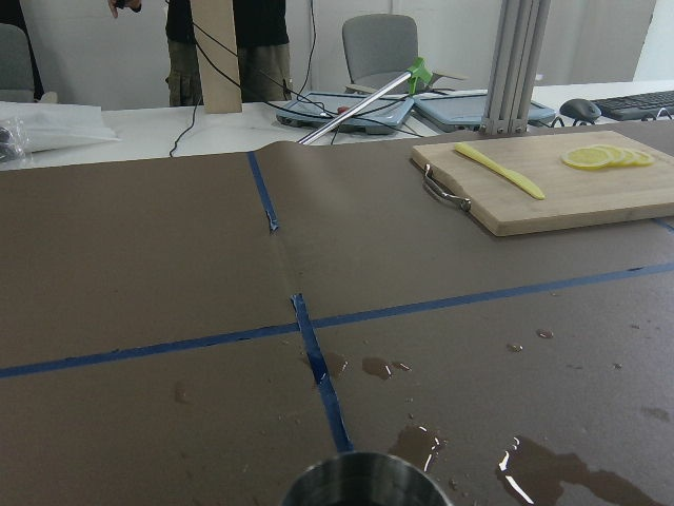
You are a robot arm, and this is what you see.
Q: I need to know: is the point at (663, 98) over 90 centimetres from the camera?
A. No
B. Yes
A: B
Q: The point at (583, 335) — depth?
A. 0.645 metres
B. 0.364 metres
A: B
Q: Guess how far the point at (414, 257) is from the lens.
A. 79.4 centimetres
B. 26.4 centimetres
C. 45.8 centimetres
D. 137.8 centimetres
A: C
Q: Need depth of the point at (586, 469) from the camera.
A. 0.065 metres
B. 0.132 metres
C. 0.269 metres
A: C
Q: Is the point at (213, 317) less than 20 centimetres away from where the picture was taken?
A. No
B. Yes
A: A
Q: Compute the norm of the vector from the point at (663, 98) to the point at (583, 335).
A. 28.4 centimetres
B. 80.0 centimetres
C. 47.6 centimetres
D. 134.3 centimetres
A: D
